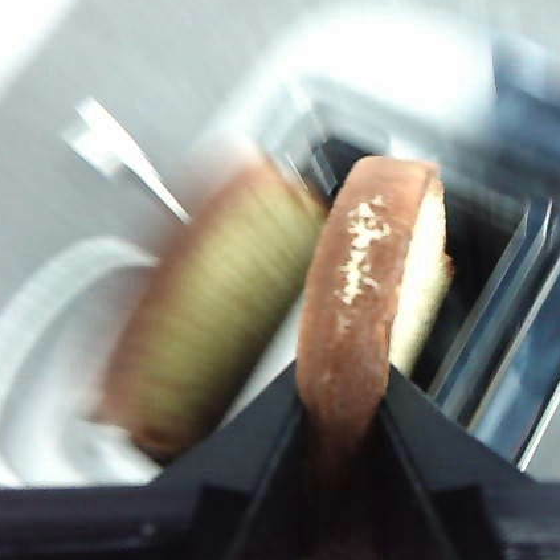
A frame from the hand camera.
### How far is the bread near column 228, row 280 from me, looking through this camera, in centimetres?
20.3

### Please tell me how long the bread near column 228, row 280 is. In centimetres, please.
10.1

